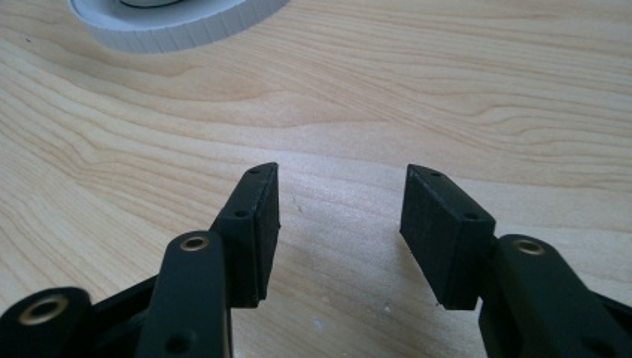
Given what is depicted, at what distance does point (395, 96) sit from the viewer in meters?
0.148

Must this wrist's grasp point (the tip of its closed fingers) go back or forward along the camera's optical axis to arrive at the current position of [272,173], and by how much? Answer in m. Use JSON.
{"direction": "back", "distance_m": 0.018}

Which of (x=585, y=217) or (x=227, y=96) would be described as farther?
(x=227, y=96)

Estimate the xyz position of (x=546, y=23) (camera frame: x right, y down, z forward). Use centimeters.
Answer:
(11.5, -7.8, 16.1)

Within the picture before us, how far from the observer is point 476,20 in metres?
0.168

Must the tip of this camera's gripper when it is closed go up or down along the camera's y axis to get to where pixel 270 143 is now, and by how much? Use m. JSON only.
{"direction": "up", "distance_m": 0.022}

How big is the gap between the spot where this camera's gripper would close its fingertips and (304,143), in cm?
3.9

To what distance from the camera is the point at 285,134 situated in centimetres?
14.5

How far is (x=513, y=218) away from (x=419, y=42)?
10.0 centimetres

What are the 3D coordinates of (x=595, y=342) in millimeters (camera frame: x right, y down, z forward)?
(41, 24, 47)

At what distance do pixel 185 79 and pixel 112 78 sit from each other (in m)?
0.048

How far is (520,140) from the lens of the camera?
0.128 meters

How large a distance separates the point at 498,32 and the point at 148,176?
18.3 cm

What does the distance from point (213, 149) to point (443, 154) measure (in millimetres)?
99

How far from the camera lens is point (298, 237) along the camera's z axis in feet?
0.391

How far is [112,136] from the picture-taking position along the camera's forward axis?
0.160 meters

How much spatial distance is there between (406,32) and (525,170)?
3.72 inches

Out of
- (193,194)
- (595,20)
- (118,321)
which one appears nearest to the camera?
(118,321)

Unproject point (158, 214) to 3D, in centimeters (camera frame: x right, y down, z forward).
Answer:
(-6.5, 1.5, 13.3)

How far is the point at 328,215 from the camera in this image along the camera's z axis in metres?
0.122

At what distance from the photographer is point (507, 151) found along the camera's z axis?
126mm

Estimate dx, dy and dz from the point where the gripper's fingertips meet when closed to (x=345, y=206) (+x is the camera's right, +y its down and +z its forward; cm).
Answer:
(0.2, 0.4, 1.1)

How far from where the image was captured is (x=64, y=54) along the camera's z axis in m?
0.204

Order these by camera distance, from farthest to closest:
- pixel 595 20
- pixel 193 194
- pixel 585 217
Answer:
pixel 595 20
pixel 193 194
pixel 585 217

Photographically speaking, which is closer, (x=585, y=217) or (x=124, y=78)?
(x=585, y=217)

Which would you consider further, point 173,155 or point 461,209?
point 173,155

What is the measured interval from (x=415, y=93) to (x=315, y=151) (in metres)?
0.054
